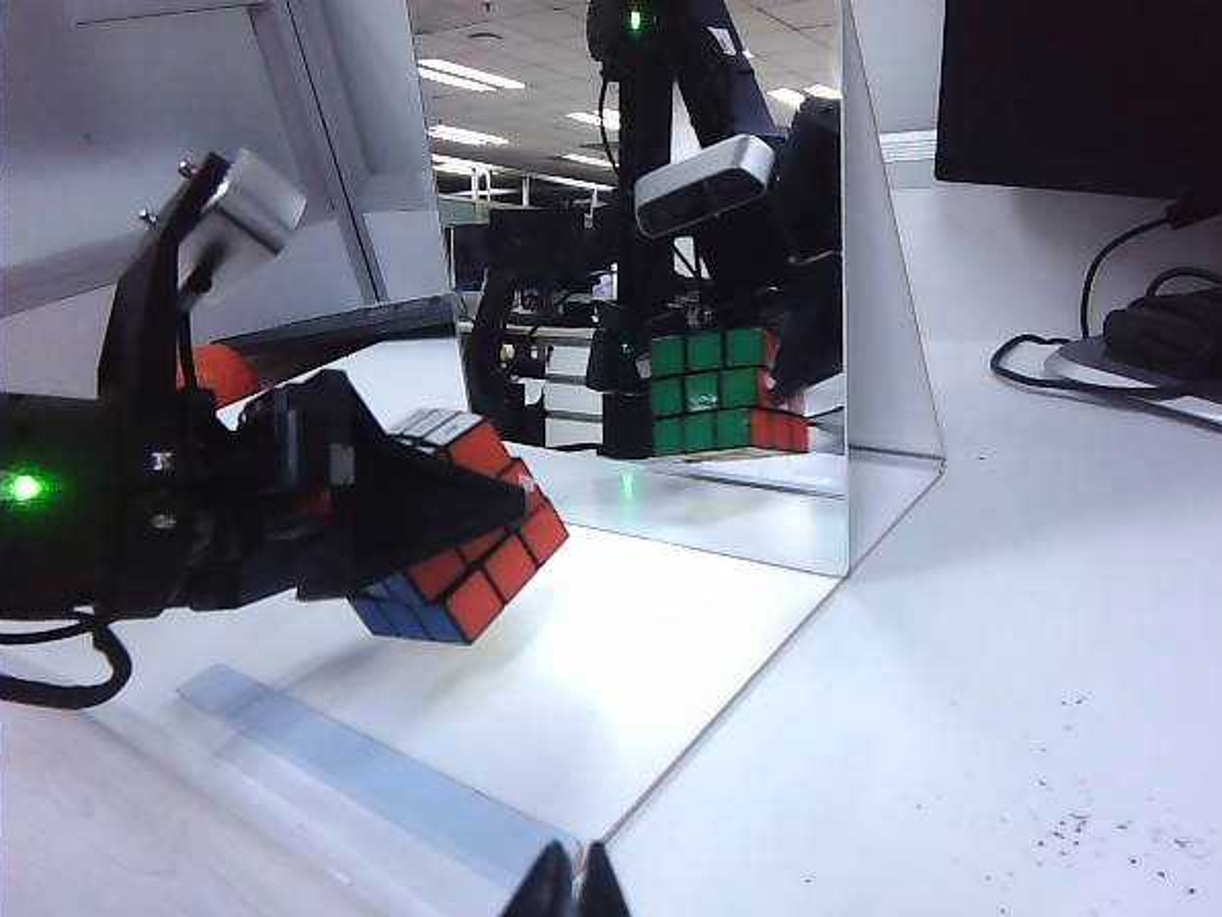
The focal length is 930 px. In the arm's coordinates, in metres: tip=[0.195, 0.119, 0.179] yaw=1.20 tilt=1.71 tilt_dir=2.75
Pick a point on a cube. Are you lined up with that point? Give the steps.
Cube: pixel (460, 550)
Where the gripper would land, going straight down: below the image
Gap right in the image ≈ -0.069 m
Gap up in the image ≈ 0.195 m
Image right, in the arm's axes = (cos(yaw), sin(yaw)) = (cos(1.20), sin(1.20)) = (0.362, 0.932)
Image up, in the arm's axes = (-sin(yaw), cos(yaw)) = (-0.932, 0.362)
Move = gap right × image right + gap up × image up = -0.069 × (0.362, 0.932) + 0.195 × (-0.932, 0.362) = (-0.207, 0.006) m
Target = tip + move = (0.195, 0.119) + (-0.207, 0.006) = (-0.012, 0.125) m
Length of the move = √((-0.207)² + 0.006²) = 0.207 m
Lined up (within 0.02 m)? 0.207 ≥ 0.02, so no
